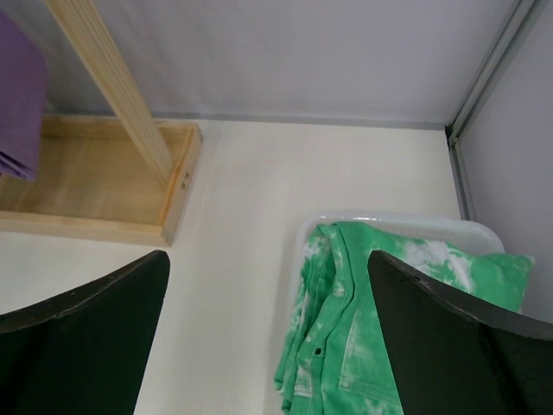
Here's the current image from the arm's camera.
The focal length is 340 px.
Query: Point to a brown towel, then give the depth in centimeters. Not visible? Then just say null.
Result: null
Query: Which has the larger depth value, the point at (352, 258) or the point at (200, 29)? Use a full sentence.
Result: Checking the point at (352, 258) against the point at (200, 29), the farther from the camera turns out to be the point at (200, 29).
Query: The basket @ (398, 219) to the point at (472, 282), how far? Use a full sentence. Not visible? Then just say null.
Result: The distance of the basket @ (398, 219) from the point at (472, 282) is about 11.7 cm.
